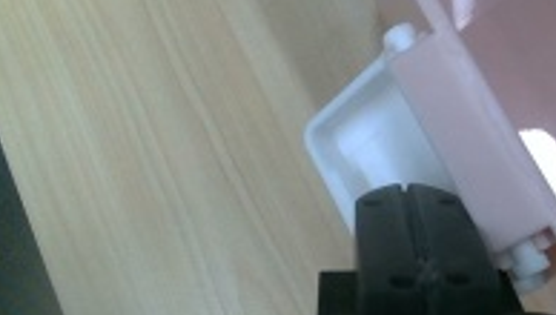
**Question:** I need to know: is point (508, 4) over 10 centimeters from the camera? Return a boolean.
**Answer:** true

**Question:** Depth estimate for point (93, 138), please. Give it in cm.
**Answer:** I'd say 26 centimeters.

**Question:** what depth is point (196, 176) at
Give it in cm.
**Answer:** About 24 centimeters from the camera.

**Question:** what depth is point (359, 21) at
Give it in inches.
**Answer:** Maybe 9 inches.

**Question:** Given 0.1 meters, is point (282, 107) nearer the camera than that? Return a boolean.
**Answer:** false

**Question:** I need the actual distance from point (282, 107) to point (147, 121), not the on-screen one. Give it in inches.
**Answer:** They're about 2 inches apart.

